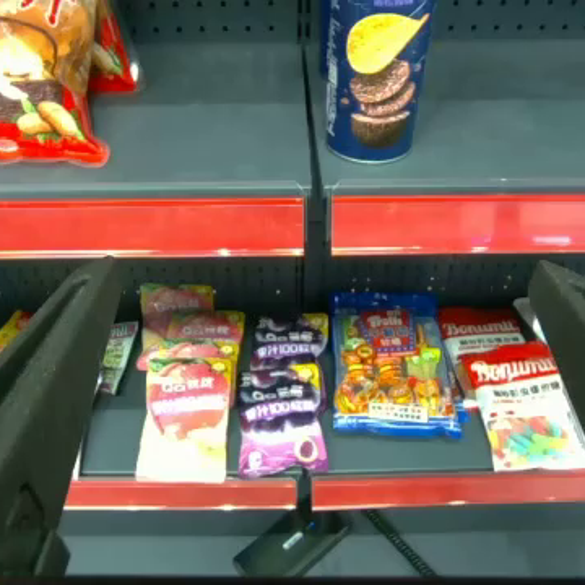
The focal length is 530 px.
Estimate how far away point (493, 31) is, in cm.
58.0
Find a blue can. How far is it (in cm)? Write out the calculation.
Position in the image: (377, 30)
Opposite edges: (327, 81), (421, 81)
Span in the image = 421 - 327 = 94 px
Actual span ≈ 6.4 cm
Distance from the camera = focal length × actual span / span in the image = 530 × 6.4 / 94 = 36.1 cm
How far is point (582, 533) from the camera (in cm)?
101.0
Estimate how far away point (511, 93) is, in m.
0.483
